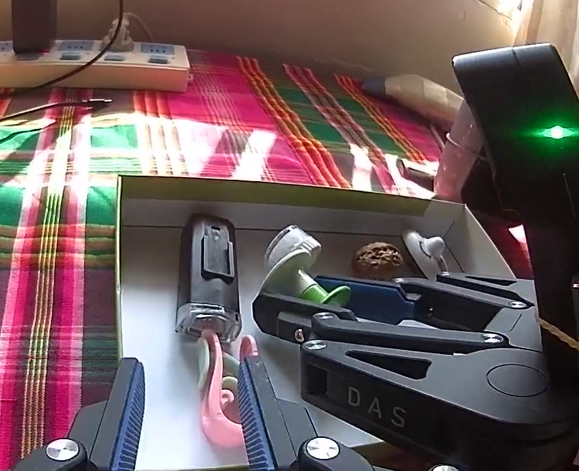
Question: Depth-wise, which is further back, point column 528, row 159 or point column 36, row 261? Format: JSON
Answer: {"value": "point column 36, row 261"}

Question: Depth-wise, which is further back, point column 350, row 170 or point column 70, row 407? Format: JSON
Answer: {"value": "point column 350, row 170"}

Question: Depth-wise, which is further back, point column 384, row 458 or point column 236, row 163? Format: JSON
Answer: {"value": "point column 236, row 163"}

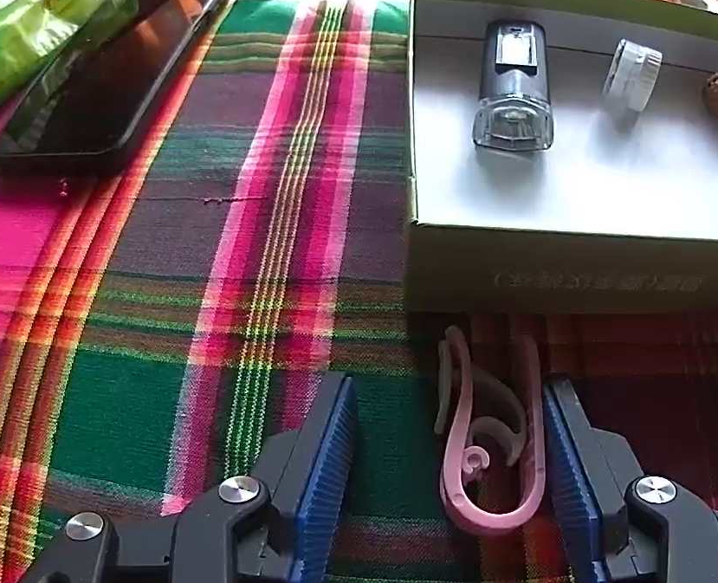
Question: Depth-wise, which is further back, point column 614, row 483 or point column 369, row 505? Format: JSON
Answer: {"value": "point column 369, row 505"}

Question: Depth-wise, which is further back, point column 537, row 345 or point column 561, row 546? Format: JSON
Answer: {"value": "point column 537, row 345"}

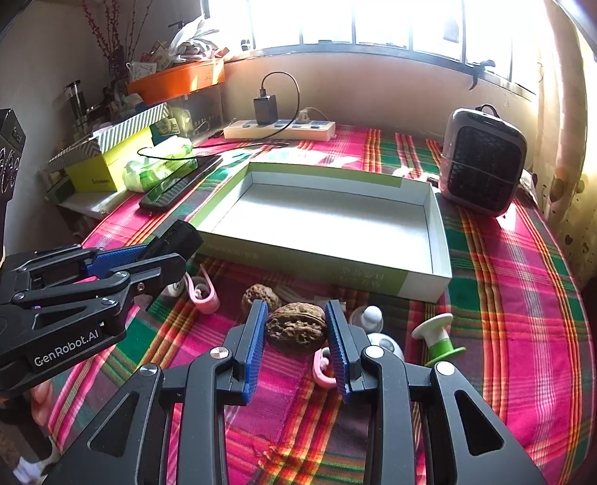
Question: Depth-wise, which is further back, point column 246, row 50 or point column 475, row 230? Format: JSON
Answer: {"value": "point column 246, row 50"}

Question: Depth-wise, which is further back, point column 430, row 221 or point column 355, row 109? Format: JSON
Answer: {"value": "point column 355, row 109"}

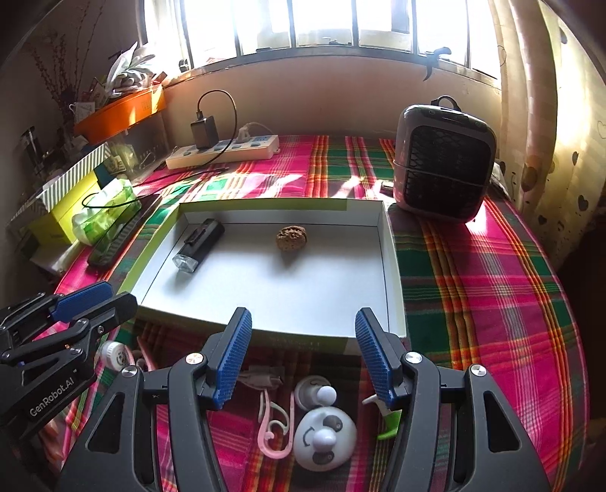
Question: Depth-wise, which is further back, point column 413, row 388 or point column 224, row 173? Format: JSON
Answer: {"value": "point column 224, row 173"}

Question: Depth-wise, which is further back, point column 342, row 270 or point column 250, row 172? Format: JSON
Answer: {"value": "point column 250, row 172"}

